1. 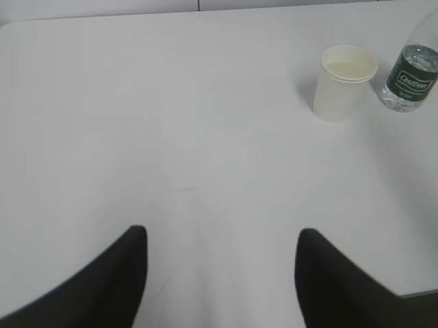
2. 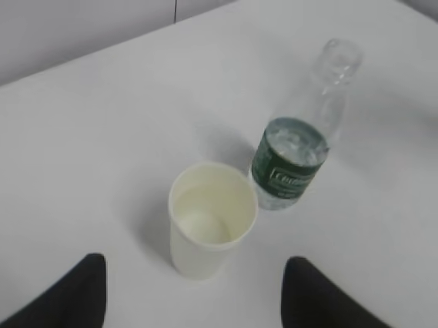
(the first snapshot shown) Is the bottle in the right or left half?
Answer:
right
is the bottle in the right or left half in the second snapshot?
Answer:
right
